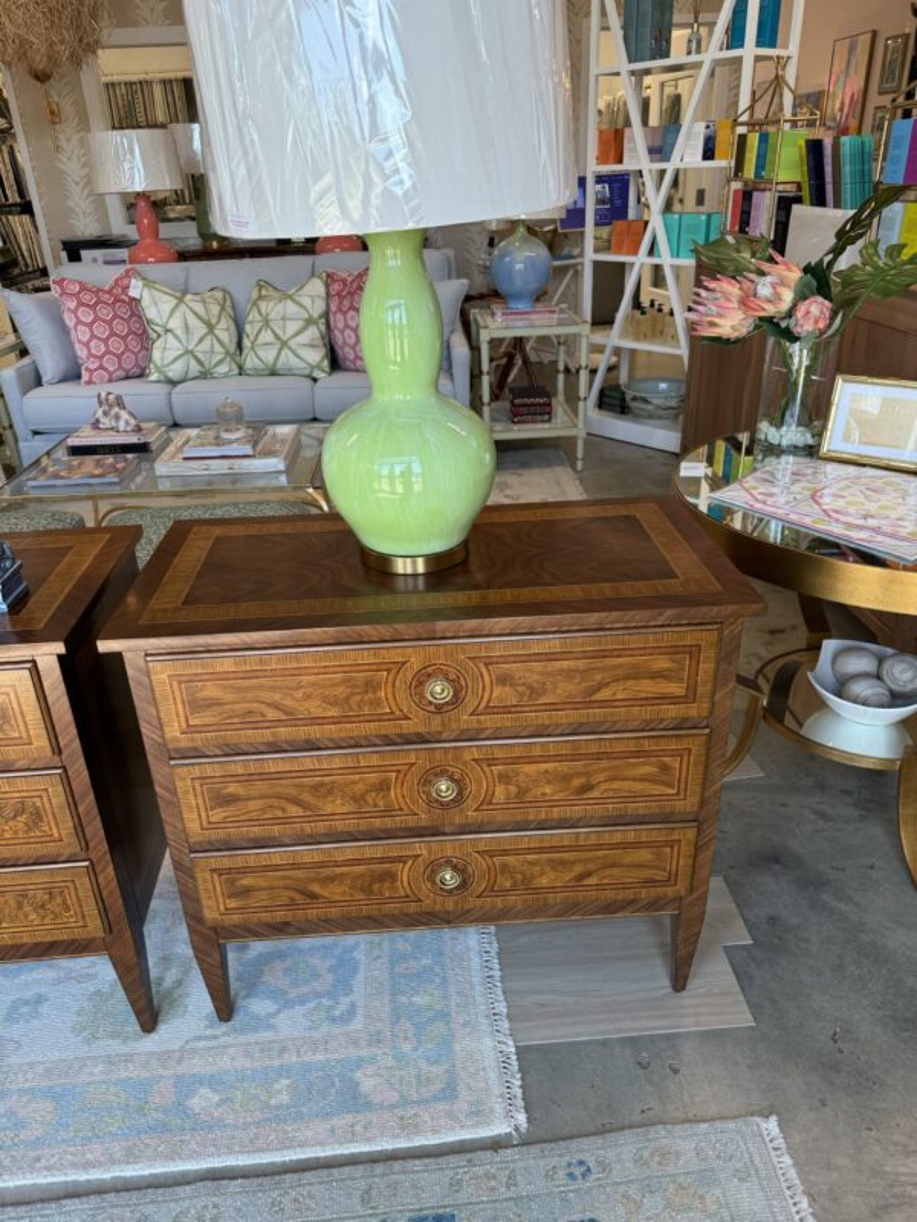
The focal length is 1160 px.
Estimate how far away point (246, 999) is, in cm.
286.7
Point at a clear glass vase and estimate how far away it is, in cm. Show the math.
Location: (795, 396)
Endpoints: (781, 452), (807, 342)
Size in the image = √((807 − 781)² + (452 − 342)²) = 113 px
Real size ≈ 30.4 cm
Depth = focal length × real size ÷ size in the image = 1160 × 30.4 ÷ 113 = 312.1 cm
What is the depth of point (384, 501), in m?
2.493
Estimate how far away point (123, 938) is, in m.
2.695
